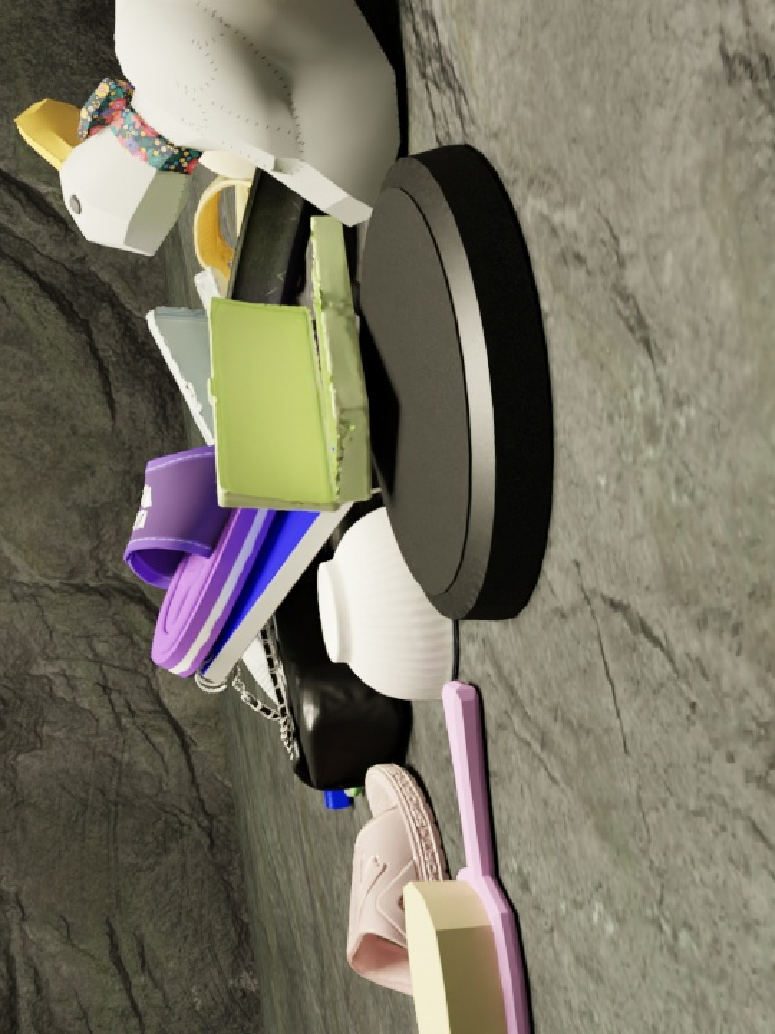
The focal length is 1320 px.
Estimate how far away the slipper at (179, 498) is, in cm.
90.2
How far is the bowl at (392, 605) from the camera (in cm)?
76.8
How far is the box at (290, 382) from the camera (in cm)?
73.0
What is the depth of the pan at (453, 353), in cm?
69.3
